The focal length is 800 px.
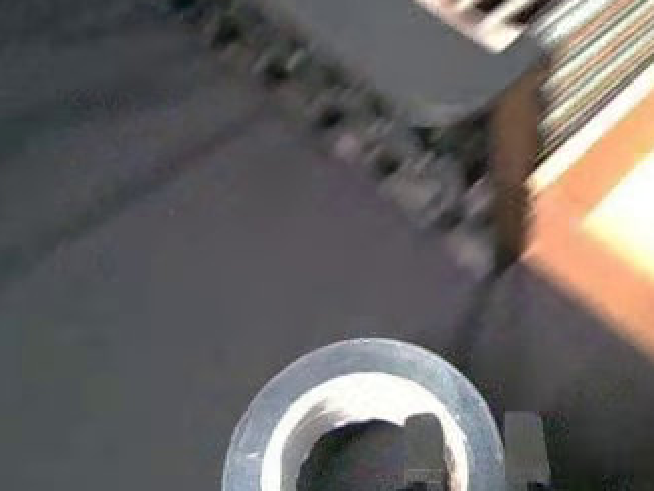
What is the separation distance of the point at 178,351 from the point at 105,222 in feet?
0.201

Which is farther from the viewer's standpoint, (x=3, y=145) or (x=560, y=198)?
(x=3, y=145)

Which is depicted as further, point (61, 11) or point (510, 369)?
point (61, 11)

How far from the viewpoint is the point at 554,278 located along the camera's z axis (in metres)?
0.242

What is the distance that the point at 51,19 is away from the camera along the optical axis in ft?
1.175

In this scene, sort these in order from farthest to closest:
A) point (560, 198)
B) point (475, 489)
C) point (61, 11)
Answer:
point (61, 11), point (560, 198), point (475, 489)

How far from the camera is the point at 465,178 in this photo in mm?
224

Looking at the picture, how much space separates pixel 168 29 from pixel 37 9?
0.066m

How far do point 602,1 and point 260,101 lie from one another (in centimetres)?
14.6

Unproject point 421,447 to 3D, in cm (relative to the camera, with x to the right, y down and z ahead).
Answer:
(2.0, 4.3, 17.1)

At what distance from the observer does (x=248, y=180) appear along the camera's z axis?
0.287 meters

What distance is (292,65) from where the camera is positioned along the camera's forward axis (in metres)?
0.291

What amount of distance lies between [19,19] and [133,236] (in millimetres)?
142

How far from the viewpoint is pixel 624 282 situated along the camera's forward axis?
0.210 m

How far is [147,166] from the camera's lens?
0.300 m

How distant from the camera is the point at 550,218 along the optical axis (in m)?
0.222

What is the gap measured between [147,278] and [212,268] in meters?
0.021

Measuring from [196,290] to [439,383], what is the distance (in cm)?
10.7

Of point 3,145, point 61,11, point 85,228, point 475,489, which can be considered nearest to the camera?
point 475,489

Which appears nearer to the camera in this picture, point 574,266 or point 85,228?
point 574,266

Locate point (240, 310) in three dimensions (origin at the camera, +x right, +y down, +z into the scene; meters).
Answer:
(-0.026, 0.020, 0.258)

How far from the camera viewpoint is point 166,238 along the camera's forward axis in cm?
27.9

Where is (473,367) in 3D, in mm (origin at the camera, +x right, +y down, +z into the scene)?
(43, 36, 231)
